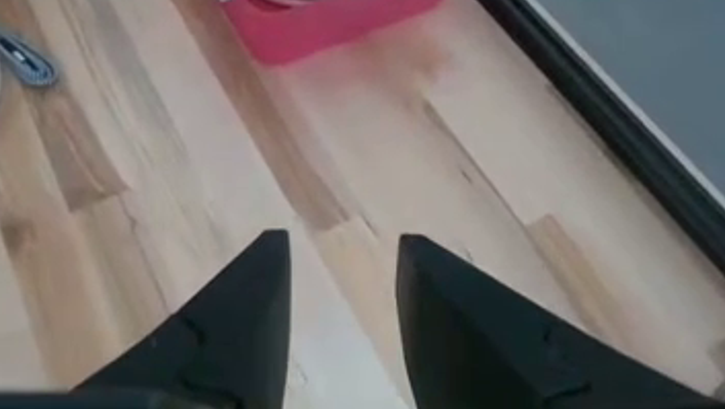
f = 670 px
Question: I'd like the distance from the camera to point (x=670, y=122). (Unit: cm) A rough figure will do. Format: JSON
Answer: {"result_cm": 171}

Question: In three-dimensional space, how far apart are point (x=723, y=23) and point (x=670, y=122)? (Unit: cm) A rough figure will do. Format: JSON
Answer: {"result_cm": 41}

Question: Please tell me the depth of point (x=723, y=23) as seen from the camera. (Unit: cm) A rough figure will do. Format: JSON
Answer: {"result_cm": 189}

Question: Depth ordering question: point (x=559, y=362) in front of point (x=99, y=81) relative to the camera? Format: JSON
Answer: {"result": true}

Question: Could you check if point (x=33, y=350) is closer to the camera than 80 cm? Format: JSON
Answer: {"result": true}

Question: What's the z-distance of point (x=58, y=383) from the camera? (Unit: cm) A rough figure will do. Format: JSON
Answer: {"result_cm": 37}

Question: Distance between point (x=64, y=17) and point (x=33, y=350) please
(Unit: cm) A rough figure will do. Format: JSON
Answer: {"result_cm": 26}

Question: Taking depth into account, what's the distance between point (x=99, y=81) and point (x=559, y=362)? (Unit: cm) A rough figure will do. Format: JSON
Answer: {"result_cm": 47}

